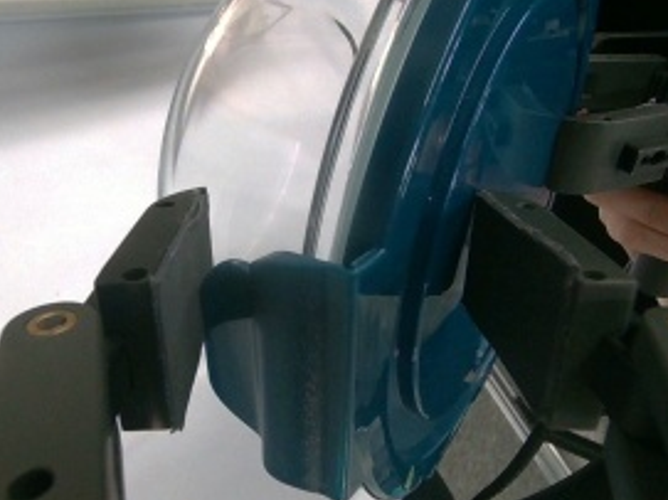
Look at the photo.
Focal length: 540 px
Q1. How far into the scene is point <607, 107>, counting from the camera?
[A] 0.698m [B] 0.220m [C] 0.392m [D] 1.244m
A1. [B] 0.220m

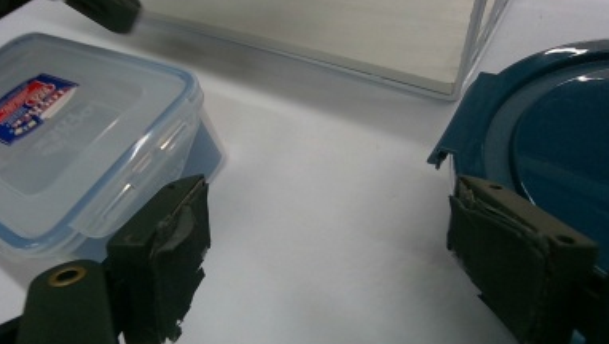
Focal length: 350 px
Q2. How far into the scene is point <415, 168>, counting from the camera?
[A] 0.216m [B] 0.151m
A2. [A] 0.216m

